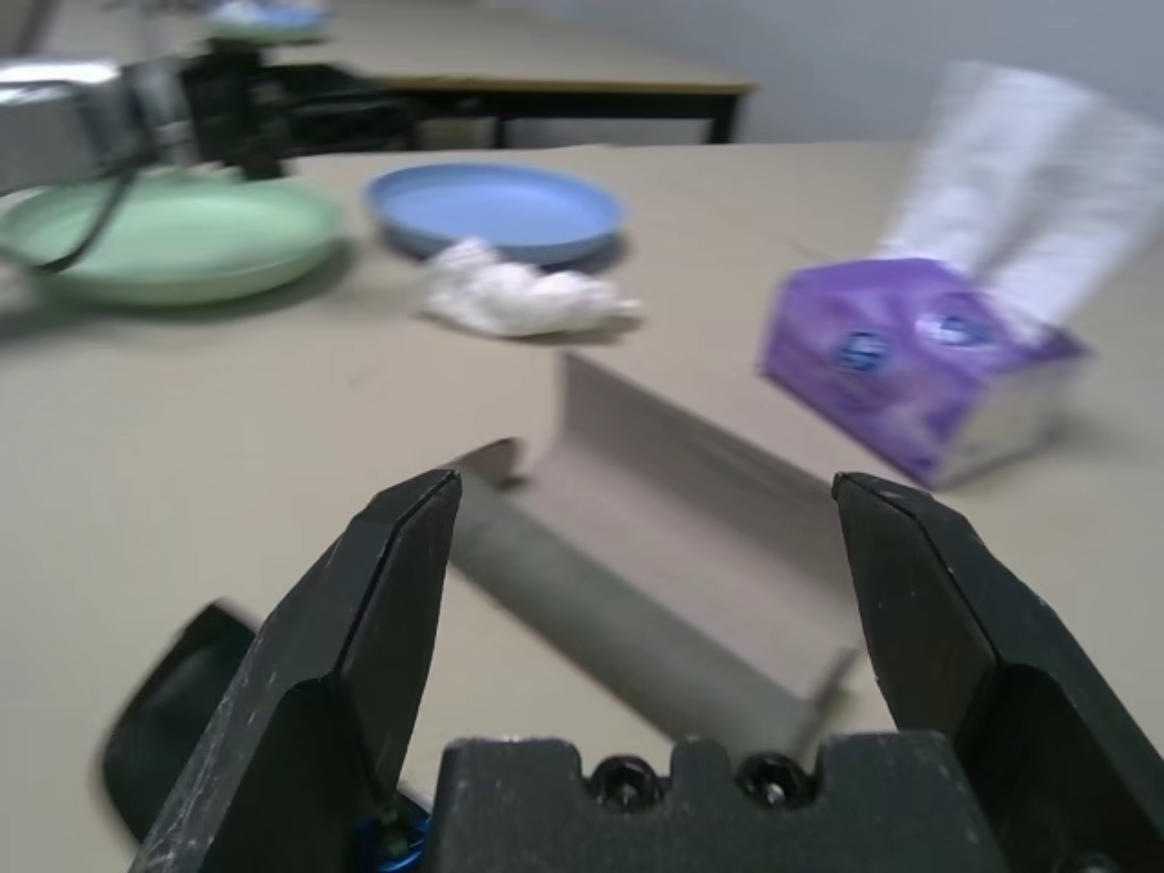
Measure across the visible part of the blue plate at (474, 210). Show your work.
Real span: about 18.4 cm
Edges: (370, 203), (621, 222)
Span in pixels = sqrt((621 - 370)^2 + (222 - 203)^2) = 252 px
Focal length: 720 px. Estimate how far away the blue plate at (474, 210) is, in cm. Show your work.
Depth = focal length * real span / span in pixels = 720 * 18.4 / 252 = 52.6 cm
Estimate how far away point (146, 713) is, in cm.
18.3
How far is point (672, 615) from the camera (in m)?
0.21
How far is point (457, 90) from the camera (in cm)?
111.1
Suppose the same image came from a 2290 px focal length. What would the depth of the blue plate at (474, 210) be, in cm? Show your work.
Depth = focal length * real span / span in pixels = 2290 * 18.4 / 252 = 167.2 cm
